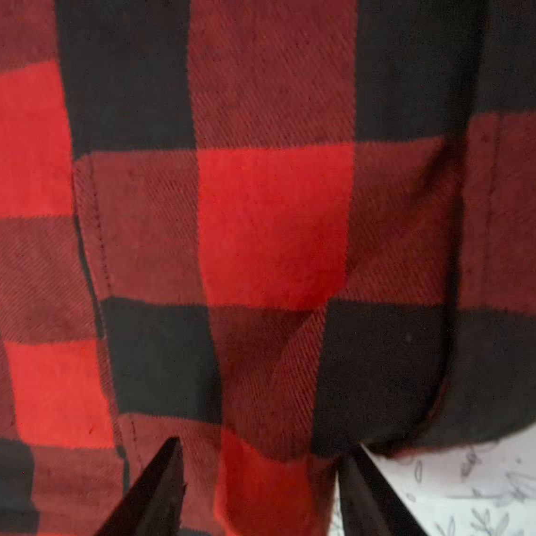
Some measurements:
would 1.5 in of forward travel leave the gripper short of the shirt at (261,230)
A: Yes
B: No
B

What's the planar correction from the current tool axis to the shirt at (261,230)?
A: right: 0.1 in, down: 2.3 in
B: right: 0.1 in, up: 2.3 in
B

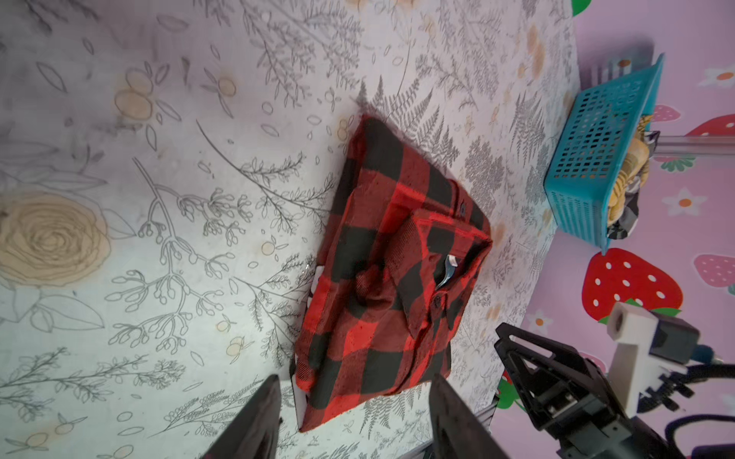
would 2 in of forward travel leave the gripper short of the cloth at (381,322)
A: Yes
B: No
A

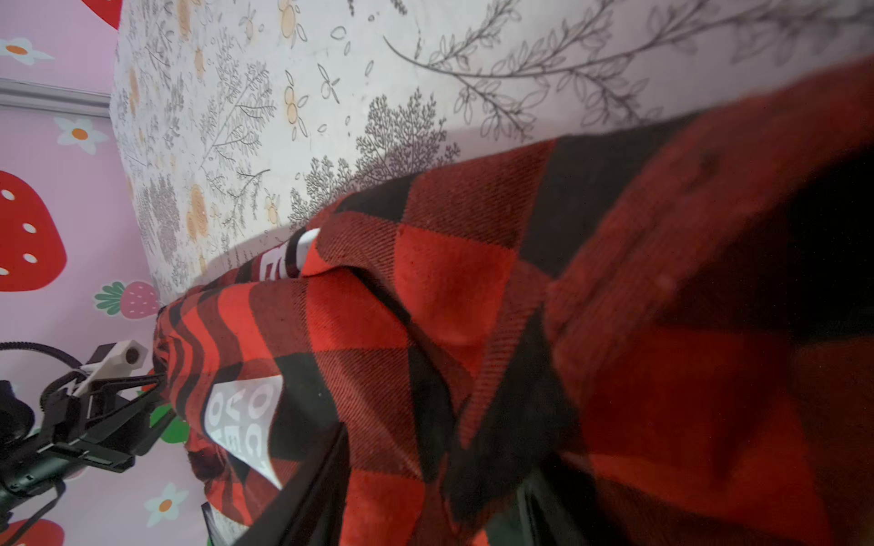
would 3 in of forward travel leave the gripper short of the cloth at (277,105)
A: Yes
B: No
A

